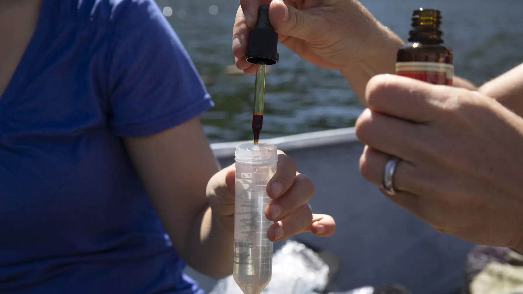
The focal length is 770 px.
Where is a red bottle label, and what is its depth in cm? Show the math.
Location: (426, 72)
Edge pixels: (396, 67), (453, 75)
Size in pixels = sqrt((453 - 396)^2 + (75 - 67)^2) = 58 px
Actual size ≈ 3.3 cm
Depth = focal length * actual size / size in pixels = 770 * 3.3 / 58 = 43.8 cm
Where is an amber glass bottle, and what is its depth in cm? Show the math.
Location: (426, 50)
Edge pixels: (422, 8), (429, 82)
Size in pixels = sqrt((429 - 422)^2 + (82 - 8)^2) = 74 px
Actual size ≈ 4.3 cm
Depth = focal length * actual size / size in pixels = 770 * 4.3 / 74 = 44.7 cm
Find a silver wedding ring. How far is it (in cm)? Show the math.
Location: (389, 175)
Edge pixels: (388, 194), (392, 156)
Size in pixels = sqrt((392 - 388)^2 + (194 - 156)^2) = 38 px
Actual size ≈ 2.2 cm
Depth = focal length * actual size / size in pixels = 770 * 2.2 / 38 = 44.6 cm
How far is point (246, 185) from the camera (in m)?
0.451
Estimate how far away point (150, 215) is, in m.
0.628
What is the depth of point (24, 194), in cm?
53.9
